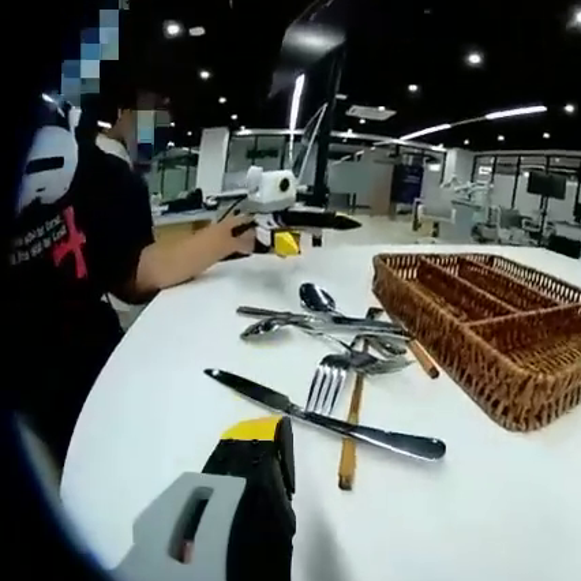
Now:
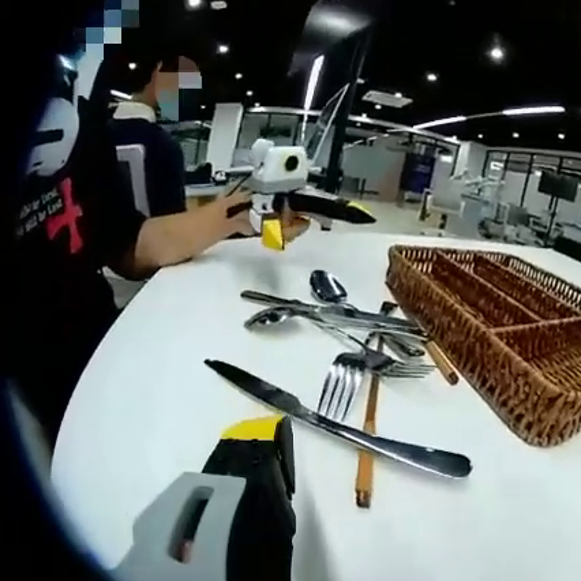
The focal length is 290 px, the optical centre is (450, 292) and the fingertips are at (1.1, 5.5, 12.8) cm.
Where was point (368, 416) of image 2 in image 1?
[352, 408]
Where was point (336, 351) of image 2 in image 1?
[323, 353]
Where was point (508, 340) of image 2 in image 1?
[484, 333]
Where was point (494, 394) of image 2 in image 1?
[472, 384]
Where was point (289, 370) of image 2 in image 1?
[281, 373]
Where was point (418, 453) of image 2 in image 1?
[396, 438]
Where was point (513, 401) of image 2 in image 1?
[489, 388]
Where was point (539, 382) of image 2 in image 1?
[508, 367]
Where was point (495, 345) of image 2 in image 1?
[468, 337]
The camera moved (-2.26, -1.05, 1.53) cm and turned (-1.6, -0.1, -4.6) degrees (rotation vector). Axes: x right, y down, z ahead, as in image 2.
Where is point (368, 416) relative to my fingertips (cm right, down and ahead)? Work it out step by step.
In image 1: (352, 408)
Lens distortion: significant, but it mostly cancels in the depth
Corrected for the turn = (352, 408) rotated by (1.6, 0.1, 4.6) degrees = (345, 391)
Parallax in y = 391 - 416 = -25 px
Pixels from centre = 391 - 292 = 99 px
Depth = (focal length × move down - pixels from centre × move ahead) / parallax = (290 × (-1.05) - 99 × 1.53) / (-25) = (-304.5 - 151.47) / (-25) = -455.97 / (-25) = 18.2 cm
Right of the camera ≈ -5.7 cm
Down from the camera ≈ 8.6 cm
Offset = (right, down, depth) - fingertips = (-5.7, 8.6, 18.2) - (1.1, 5.5, 12.8) = (-6.8, 3.1, 5.4) cm
Would closing now pinch that exact spot? no
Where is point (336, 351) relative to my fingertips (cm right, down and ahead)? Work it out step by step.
In image 1: (323, 353)
Lens distortion: too large to triangulate
Depth ≈ 25.2 cm
Right of the camera ≈ -10.7 cm
Down from the camera ≈ 5.5 cm
Offset = (right, down, depth) - fingertips = (-10.7, 5.5, 25.2) - (1.1, 5.5, 12.8) = (-11.8, 0.0, 12.4) cm
Would closing now pinch that exact spot? no
